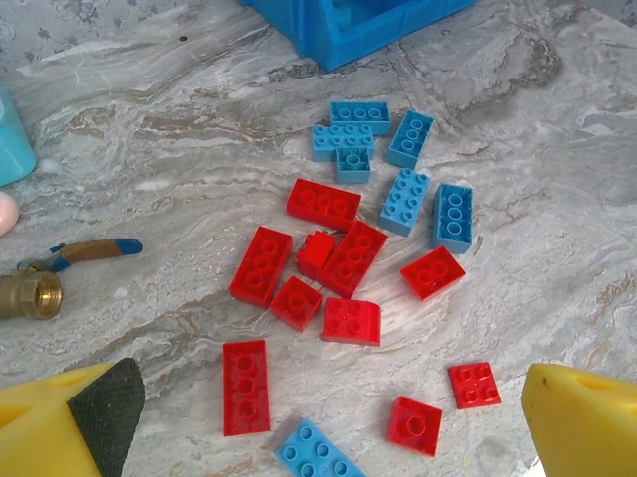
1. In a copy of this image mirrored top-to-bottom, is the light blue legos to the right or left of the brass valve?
right
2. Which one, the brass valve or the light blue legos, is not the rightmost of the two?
the brass valve
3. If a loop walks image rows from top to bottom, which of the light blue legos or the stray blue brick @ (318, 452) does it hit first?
the light blue legos
